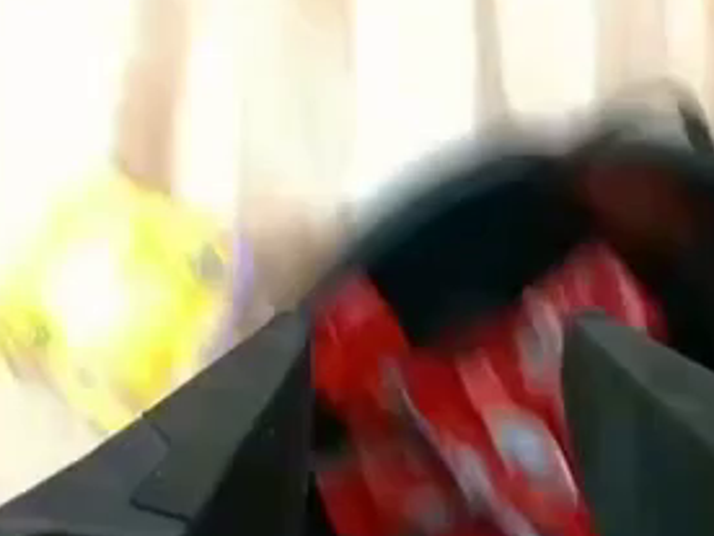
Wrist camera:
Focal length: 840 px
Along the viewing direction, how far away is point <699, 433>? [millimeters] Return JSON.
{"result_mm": 72}

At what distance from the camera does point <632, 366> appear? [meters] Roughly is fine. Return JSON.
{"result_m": 0.09}

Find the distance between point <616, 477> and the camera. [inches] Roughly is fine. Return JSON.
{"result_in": 3}

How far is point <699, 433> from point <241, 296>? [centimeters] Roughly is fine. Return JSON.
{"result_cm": 25}

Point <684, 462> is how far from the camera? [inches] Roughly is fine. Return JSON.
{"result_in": 3}

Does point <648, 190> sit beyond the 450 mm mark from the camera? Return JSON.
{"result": false}

